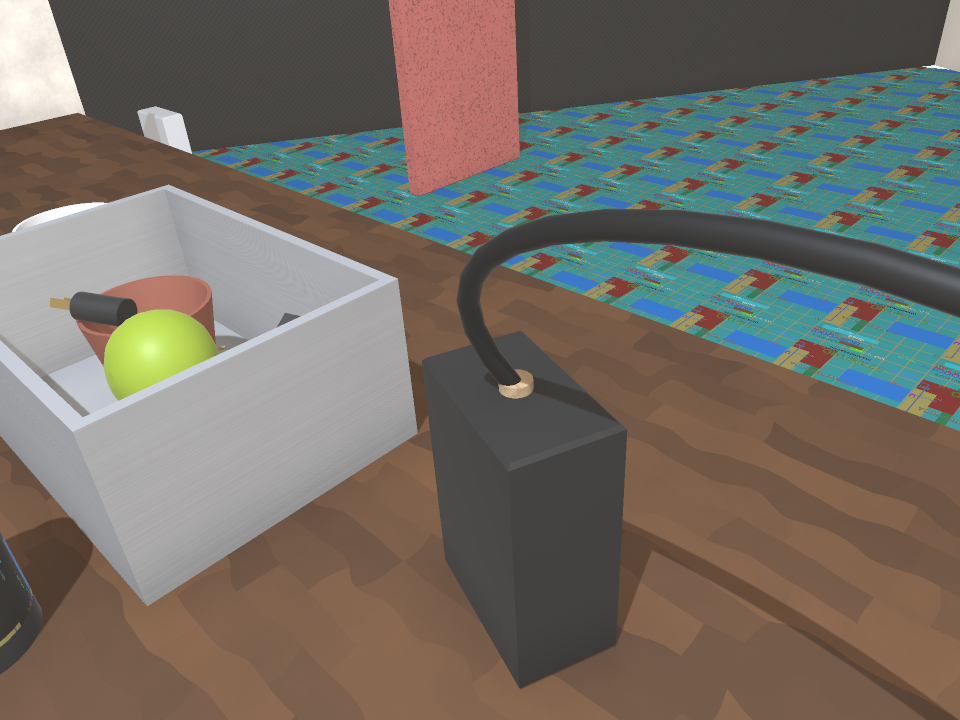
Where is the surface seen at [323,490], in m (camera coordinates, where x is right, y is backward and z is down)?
(-0.100, -0.490, 0.083)

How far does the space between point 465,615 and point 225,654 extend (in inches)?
4.86

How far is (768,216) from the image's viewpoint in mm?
2411

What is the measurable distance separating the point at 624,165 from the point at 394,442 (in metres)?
2.579

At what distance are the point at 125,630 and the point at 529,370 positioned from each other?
259mm

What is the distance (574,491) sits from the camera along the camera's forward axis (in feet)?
1.029

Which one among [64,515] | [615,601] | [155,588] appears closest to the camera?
[615,601]

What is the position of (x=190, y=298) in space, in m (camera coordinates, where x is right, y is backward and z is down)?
(-0.220, -0.584, -0.047)

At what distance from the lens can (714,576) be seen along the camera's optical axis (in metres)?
0.415

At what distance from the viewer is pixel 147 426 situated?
1.261 ft

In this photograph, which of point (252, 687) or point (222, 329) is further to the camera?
point (222, 329)

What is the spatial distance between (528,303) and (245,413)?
0.328 m

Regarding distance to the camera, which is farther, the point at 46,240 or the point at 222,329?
the point at 222,329

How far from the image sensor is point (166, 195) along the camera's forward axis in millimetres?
651

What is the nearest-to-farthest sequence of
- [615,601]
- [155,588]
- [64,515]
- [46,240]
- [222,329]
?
[615,601] < [155,588] < [64,515] < [46,240] < [222,329]

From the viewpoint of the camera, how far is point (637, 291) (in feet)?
6.685

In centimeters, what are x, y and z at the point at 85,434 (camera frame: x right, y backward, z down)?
(-18.6, -36.2, 3.5)

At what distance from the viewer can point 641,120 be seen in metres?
3.403

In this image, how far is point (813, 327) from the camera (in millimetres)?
1830

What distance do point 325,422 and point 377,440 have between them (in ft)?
0.164

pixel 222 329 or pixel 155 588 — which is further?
pixel 222 329

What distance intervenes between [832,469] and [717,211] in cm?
213.1

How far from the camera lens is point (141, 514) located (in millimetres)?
399
